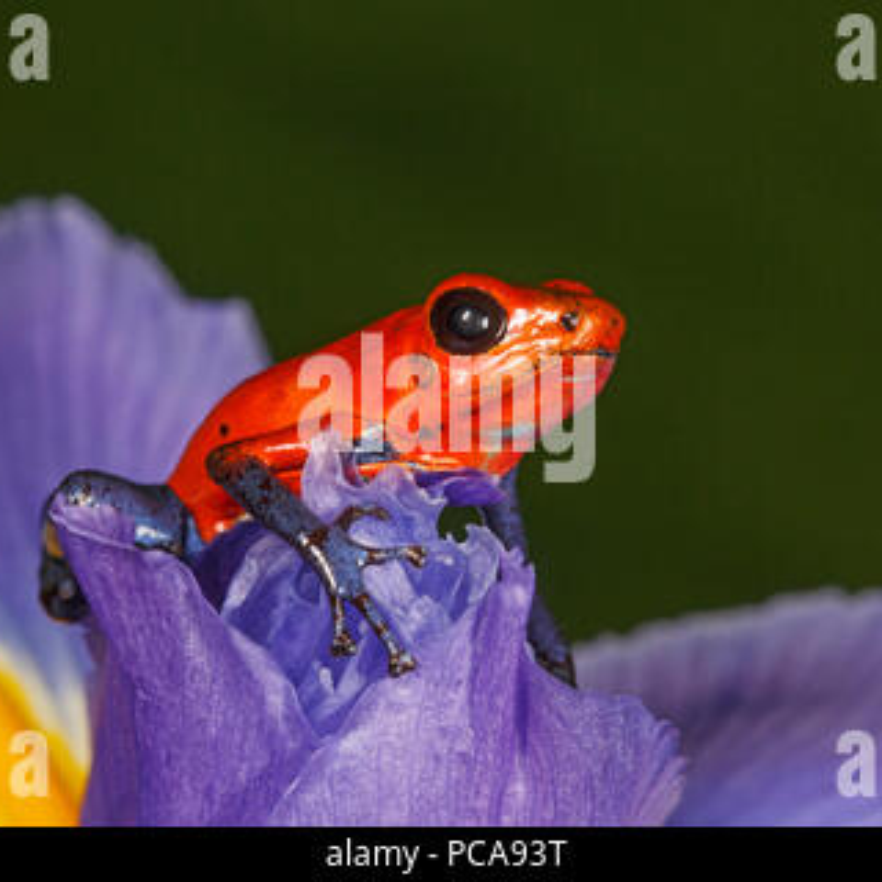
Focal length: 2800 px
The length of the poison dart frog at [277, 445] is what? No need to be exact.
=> Approximately 2 cm.
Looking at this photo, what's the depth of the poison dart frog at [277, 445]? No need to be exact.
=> 10 cm from the camera.
